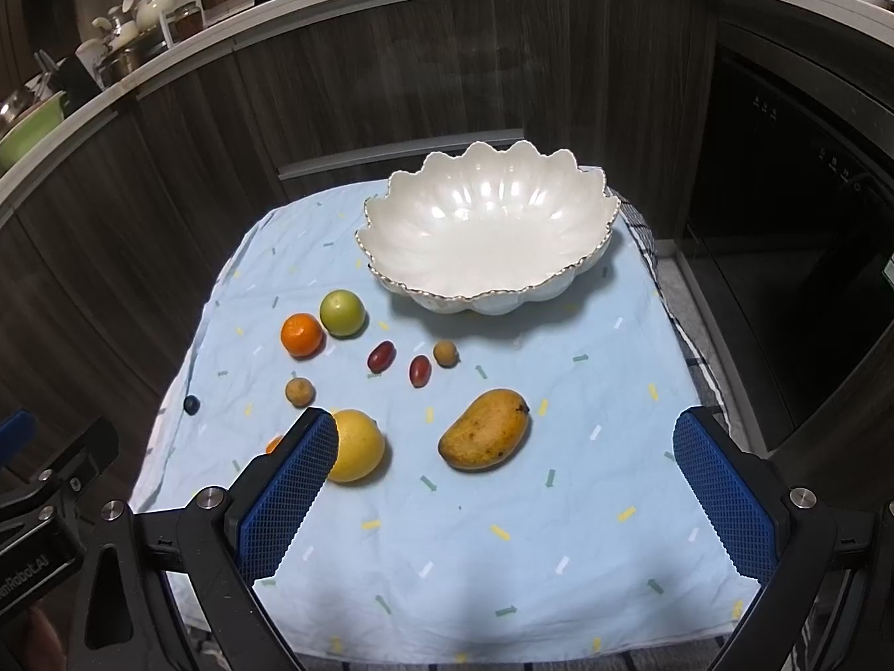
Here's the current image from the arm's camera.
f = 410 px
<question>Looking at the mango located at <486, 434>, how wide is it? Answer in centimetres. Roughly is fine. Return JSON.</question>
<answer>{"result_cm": 5}</answer>
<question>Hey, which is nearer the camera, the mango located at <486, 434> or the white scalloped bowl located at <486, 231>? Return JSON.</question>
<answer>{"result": "mango"}</answer>
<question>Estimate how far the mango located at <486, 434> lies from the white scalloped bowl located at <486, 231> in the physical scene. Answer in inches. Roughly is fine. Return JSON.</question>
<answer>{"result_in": 11}</answer>
